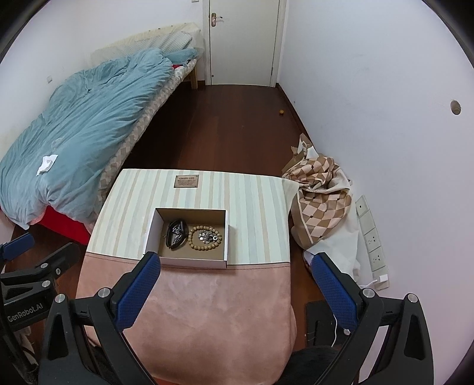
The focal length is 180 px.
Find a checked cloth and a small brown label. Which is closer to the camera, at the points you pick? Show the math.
Checked cloth: pixel (321, 201), depth ≈ 80.5 cm
Small brown label: pixel (187, 181), depth ≈ 54.2 cm
Compare the depths: 54.2 < 80.5
Closer to the camera: small brown label
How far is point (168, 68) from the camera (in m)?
1.03
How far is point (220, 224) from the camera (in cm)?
45.9
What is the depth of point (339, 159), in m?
0.91
